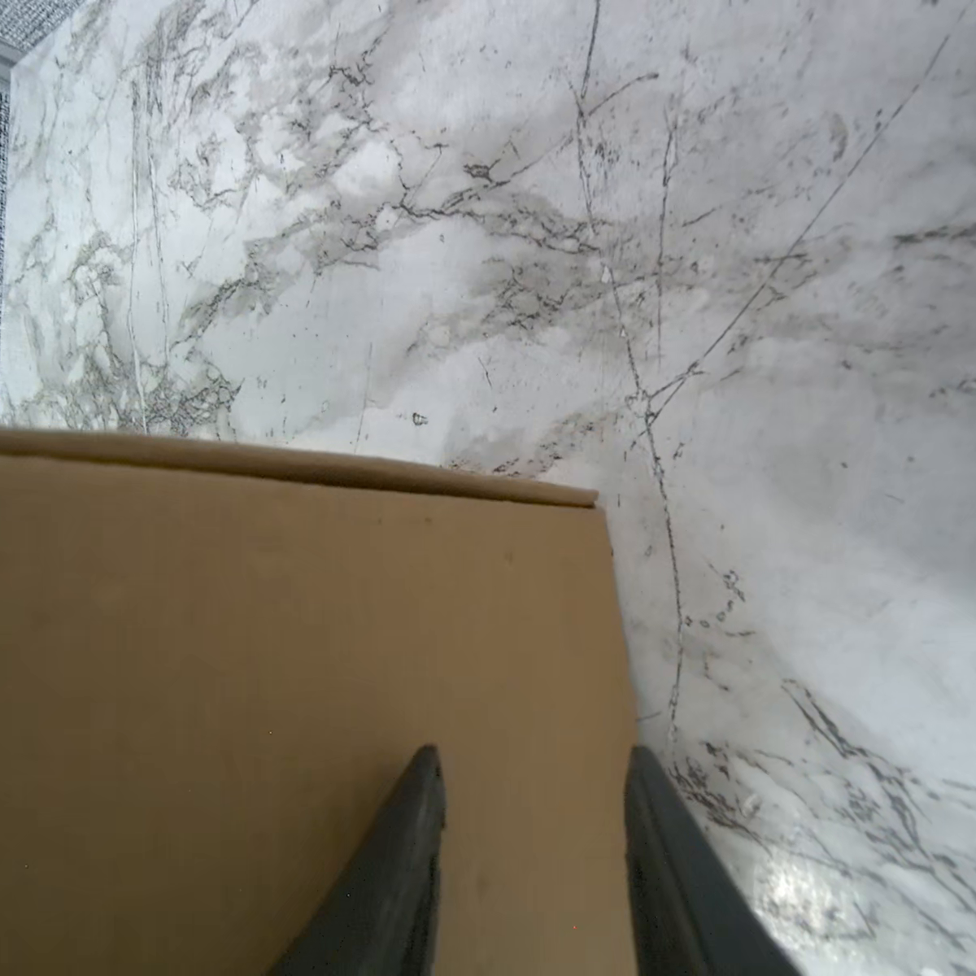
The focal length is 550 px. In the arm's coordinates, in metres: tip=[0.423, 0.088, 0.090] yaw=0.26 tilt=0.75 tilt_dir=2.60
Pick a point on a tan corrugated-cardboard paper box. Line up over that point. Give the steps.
Tan corrugated-cardboard paper box: at (128, 655)
Spot straight below the gripper: (689, 671)
Gap right in the picture ≈ -0.028 m
Gap up in the picture ≈ 0.028 m
Picture right, in the arm's axes = (cos(yaw), sin(yaw)) = (cos(0.26), sin(0.26)) = (0.966, 0.257)
Picture up, in the arm's axes = (-sin(yaw), cos(yaw)) = (-0.257, 0.966)
Move = gap right × picture right + gap up × picture up = -0.028 × (0.966, 0.257) + 0.028 × (-0.257, 0.966) = (-0.034, 0.020) m
Goal = tip + move = (0.423, 0.088) + (-0.034, 0.020) = (0.389, 0.108) m
Length of the move = √((-0.034)² + 0.020²) = 0.039 m
Lined up before moving (within 0.02 m)? 0.039 ≥ 0.02, so no
